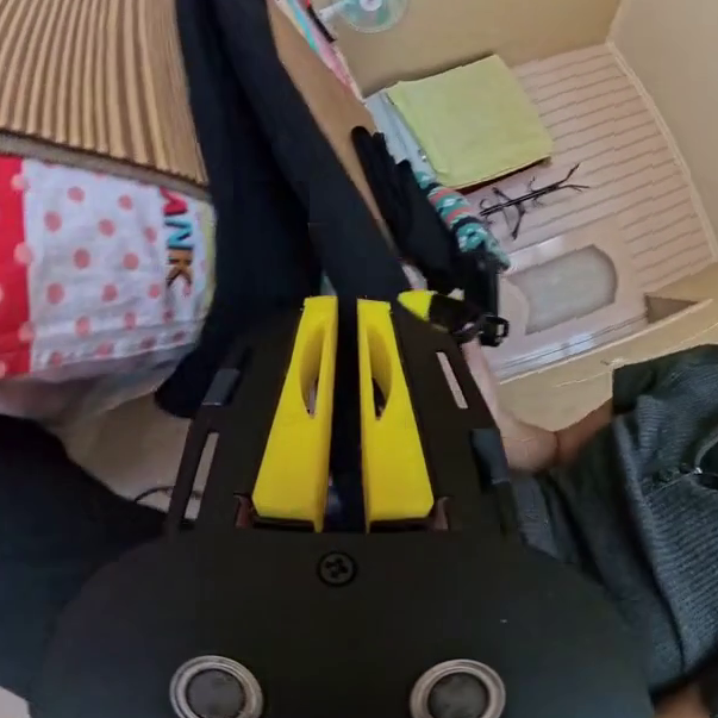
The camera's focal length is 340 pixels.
In this image, the depth of the point at 501,19 is roughly 1.35 metres.
In this image, the depth of the point at 375,81 is roughly 1.82 metres.
In this image, the depth of the point at 136,43 is roughly 0.14 metres.
